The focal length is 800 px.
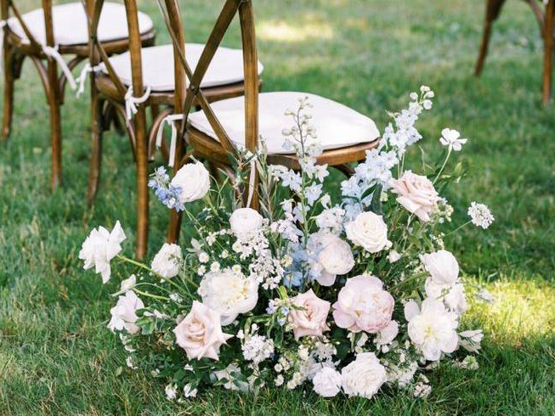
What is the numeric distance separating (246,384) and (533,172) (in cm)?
193

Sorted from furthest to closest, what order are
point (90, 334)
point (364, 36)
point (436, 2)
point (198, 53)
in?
1. point (436, 2)
2. point (364, 36)
3. point (198, 53)
4. point (90, 334)

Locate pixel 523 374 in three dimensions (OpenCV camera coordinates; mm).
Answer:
(611, 415, 1996)

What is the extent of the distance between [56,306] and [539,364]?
4.44 ft

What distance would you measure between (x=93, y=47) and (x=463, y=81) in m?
2.58

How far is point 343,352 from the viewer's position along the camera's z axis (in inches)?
76.2

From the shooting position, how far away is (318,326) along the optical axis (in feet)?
6.11

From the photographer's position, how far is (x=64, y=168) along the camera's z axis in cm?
341

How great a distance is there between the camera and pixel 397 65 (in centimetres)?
510

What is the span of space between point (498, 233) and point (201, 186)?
55.4 inches

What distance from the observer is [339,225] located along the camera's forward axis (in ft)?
6.33

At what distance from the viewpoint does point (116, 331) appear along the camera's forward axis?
2.17 meters

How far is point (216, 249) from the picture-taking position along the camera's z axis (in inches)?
78.3

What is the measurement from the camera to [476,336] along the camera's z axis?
6.57ft

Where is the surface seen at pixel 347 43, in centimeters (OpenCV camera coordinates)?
(50, -118, 574)

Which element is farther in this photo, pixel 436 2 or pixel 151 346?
pixel 436 2

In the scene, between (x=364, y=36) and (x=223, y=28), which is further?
(x=364, y=36)

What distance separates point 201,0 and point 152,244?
4.69m

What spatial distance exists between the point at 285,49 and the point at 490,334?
3694mm

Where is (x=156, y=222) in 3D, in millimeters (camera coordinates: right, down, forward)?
(-445, 55, 2942)

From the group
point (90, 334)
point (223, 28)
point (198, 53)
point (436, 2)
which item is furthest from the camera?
point (436, 2)

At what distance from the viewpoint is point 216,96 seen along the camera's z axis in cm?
257
